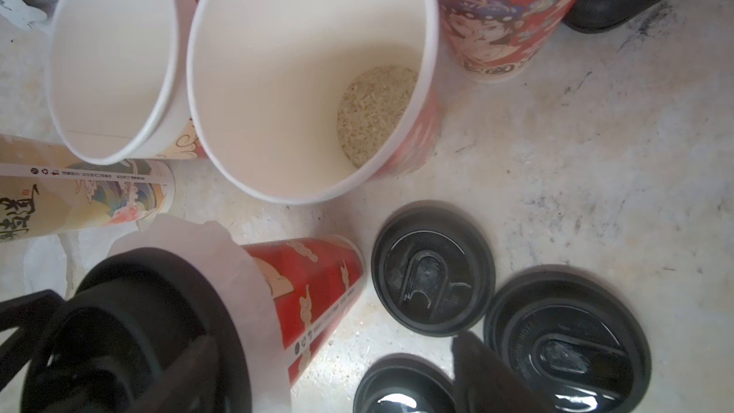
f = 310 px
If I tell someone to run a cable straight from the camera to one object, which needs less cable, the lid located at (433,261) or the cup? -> the cup
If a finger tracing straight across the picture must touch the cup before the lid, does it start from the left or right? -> left
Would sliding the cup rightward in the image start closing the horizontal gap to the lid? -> yes
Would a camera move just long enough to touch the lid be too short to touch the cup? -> no
